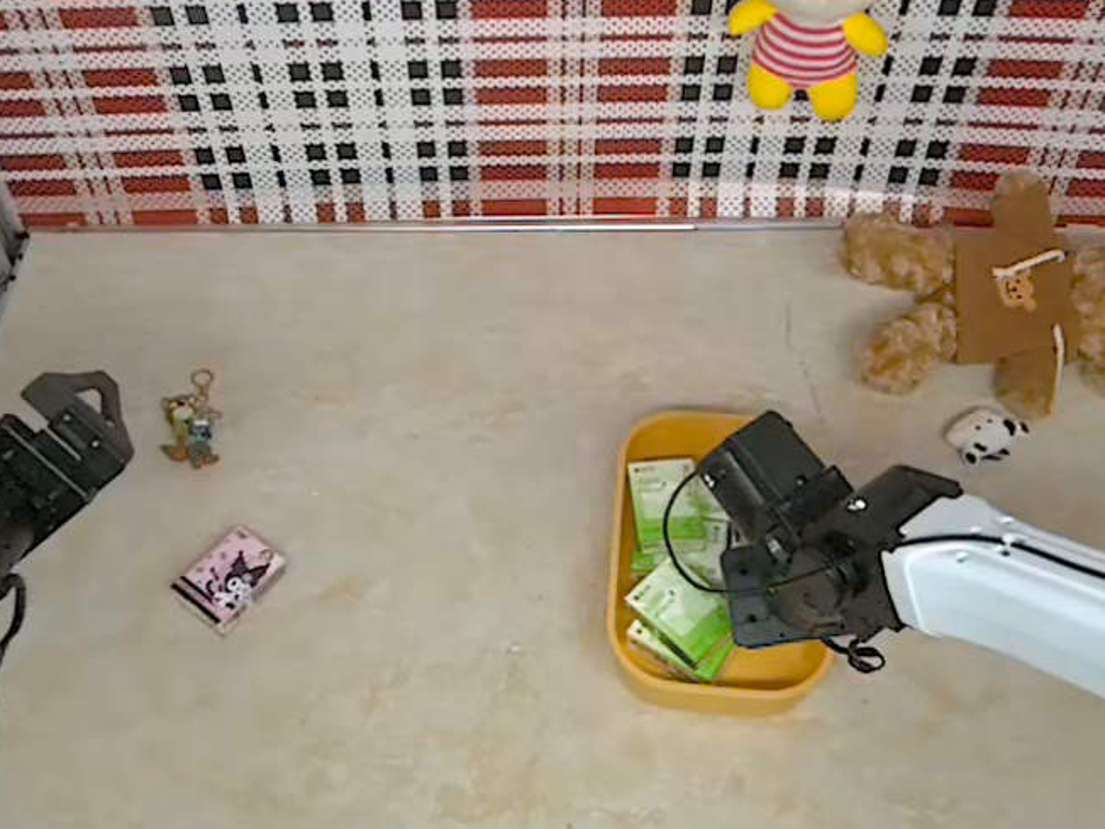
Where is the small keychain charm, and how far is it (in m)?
(194, 436), 1.075 m
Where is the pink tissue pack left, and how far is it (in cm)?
(238, 570), 97.2 cm
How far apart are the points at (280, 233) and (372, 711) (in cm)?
54.6
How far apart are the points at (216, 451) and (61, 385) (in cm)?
38.6
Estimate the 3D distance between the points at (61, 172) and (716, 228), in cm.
66.0
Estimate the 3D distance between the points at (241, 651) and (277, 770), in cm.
10.4
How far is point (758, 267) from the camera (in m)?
1.26
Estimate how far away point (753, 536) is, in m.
0.75
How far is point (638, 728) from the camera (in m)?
0.92
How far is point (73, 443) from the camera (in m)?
0.69
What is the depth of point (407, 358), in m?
1.15
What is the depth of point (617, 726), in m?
0.92
